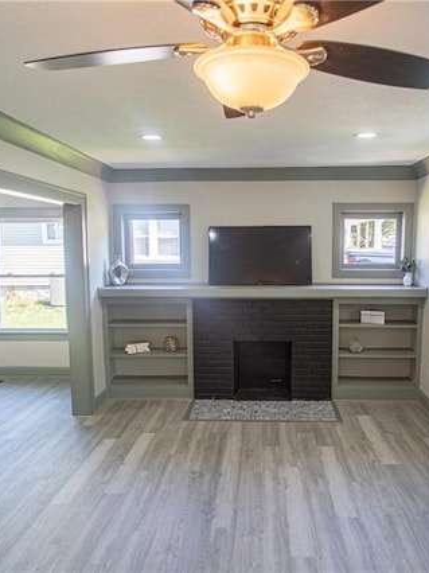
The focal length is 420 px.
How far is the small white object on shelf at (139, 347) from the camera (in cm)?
473.0
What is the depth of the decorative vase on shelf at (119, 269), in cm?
475.2
